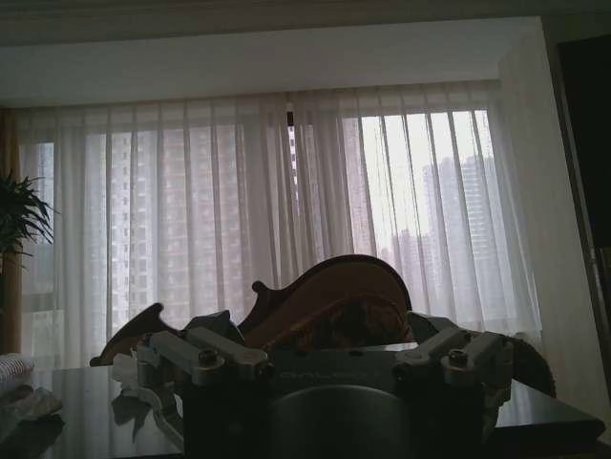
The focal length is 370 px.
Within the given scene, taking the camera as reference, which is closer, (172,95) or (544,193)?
(544,193)

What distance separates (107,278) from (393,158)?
2.224 metres

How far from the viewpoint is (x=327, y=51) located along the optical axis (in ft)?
7.055

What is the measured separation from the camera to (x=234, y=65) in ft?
7.342

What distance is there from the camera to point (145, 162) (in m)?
2.703

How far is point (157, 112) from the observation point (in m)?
2.752

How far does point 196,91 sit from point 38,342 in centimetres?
203.3

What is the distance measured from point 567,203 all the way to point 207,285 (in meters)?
2.177

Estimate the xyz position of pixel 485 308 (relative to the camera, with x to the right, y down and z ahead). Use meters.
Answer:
(1.283, 0.533, 2.595)

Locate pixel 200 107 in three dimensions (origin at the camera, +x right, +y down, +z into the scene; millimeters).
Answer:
(-756, -924, 2767)

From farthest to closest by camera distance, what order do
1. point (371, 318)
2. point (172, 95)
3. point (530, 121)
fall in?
1. point (172, 95)
2. point (530, 121)
3. point (371, 318)

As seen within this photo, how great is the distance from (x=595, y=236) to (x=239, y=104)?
2.323m

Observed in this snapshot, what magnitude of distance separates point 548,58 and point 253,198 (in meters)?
1.910

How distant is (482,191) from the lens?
272.9cm

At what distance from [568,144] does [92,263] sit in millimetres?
2951

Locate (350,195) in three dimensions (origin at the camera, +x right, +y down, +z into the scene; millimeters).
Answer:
(359, -267, 2738)

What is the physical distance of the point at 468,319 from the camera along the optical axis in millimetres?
2577

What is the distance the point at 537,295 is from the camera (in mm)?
2151

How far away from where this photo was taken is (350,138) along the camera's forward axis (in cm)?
279.6

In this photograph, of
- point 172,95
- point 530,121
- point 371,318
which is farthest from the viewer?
point 172,95

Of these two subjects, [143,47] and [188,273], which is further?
[188,273]

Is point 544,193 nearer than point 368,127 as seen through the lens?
Yes

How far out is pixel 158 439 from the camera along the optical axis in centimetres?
37.7
